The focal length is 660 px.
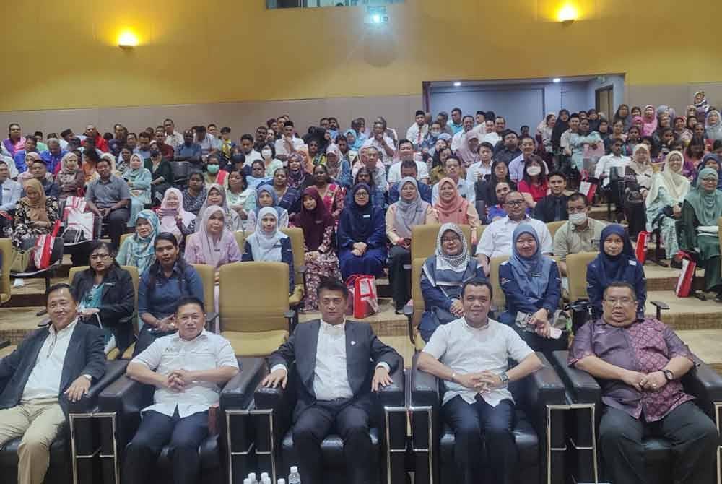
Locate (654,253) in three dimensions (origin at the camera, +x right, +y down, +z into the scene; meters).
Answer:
(2.82, 0.11, 6.32)

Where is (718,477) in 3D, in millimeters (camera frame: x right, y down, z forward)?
(1564, 1028, 2875)

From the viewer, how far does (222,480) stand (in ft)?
9.89

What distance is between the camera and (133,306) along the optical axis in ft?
13.6

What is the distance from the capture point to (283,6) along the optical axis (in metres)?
11.1

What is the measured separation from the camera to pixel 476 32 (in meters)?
10.9

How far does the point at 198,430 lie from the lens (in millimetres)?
3053

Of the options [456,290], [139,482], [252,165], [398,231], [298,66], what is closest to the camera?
[139,482]

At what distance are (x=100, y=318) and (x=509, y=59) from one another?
8.78 metres

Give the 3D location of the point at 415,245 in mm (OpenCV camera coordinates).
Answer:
(417, 30, 5023)

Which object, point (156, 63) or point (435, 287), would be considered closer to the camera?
point (435, 287)

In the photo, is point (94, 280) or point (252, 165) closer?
point (94, 280)

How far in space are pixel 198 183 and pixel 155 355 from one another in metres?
3.28

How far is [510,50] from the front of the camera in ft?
35.8

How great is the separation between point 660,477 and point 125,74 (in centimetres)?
1076

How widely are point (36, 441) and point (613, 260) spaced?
3315mm

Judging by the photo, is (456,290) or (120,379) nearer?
(120,379)

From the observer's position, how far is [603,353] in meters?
3.24

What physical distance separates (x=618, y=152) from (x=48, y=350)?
21.8 feet

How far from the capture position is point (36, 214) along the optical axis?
5980 millimetres

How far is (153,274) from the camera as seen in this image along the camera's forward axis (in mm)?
4129

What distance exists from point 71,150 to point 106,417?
664 cm

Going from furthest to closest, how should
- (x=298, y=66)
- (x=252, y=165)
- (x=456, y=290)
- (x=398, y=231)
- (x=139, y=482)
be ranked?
1. (x=298, y=66)
2. (x=252, y=165)
3. (x=398, y=231)
4. (x=456, y=290)
5. (x=139, y=482)
